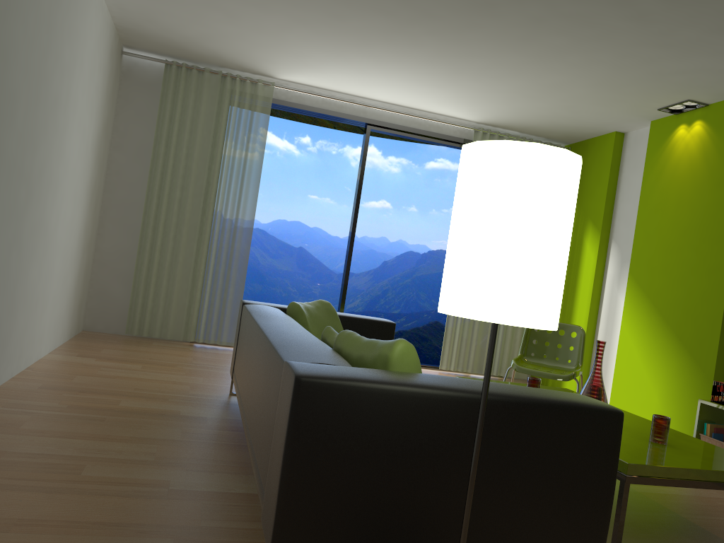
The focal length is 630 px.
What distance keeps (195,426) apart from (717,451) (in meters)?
2.50

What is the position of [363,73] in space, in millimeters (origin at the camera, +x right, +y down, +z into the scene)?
(15, -1730, 5471)

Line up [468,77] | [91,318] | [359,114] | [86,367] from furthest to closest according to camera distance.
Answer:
[359,114]
[91,318]
[468,77]
[86,367]

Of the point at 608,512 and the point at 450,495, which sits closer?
the point at 450,495

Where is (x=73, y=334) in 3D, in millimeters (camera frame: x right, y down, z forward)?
(-2486, 546, 5411)

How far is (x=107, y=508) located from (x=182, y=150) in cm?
427

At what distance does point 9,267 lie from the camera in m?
3.32

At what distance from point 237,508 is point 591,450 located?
125 centimetres

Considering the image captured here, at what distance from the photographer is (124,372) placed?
4.27m

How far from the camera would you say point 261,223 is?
1229 centimetres

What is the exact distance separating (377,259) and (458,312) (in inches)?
447

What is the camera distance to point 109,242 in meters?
5.85

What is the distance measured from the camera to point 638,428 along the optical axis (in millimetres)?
3109

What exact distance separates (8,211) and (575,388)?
16.7 ft

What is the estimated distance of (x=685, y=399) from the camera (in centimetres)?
477

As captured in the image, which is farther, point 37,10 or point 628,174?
point 628,174

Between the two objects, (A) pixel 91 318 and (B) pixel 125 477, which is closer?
(B) pixel 125 477

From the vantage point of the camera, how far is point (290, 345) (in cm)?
221

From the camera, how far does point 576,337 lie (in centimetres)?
476

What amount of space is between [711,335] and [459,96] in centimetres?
289

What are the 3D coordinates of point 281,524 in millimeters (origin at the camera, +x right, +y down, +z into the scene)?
(-210, 658, 1628)

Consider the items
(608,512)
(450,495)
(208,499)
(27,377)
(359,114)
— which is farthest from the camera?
(359,114)

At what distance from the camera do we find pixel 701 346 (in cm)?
471
